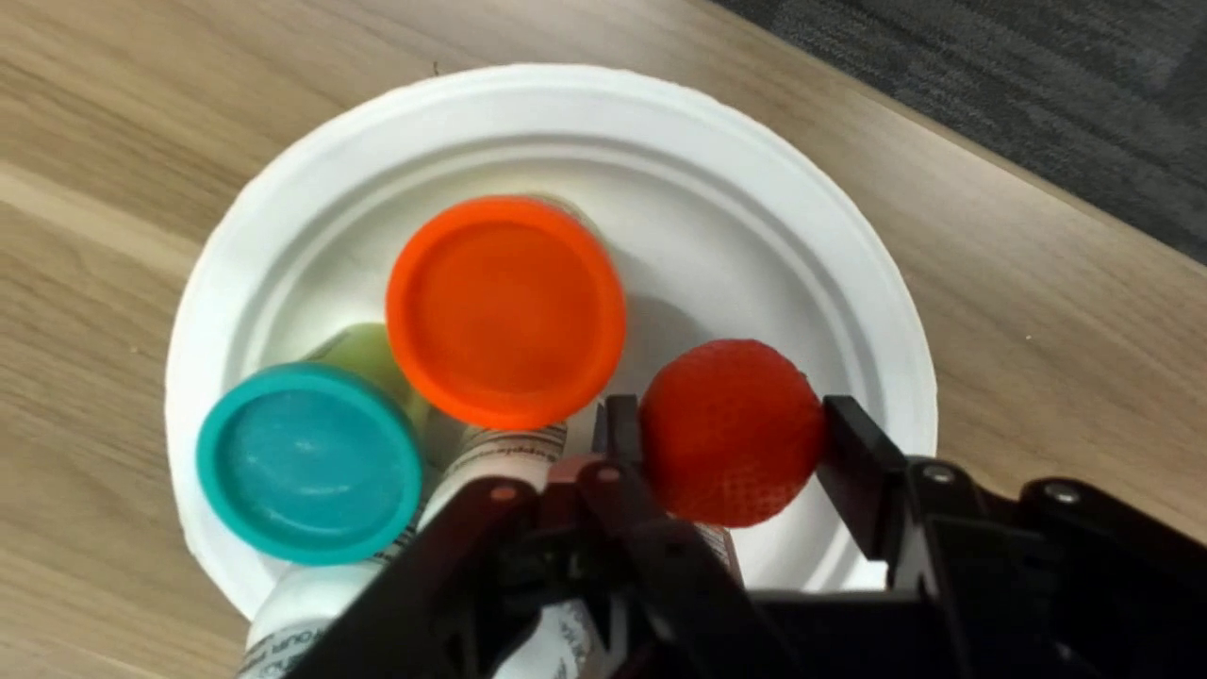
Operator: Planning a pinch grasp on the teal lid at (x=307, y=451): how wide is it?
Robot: Around 5.0cm, I'd say.
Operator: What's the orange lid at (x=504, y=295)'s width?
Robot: Approximately 4.9cm.
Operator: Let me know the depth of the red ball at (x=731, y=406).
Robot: Roughly 14.9cm.
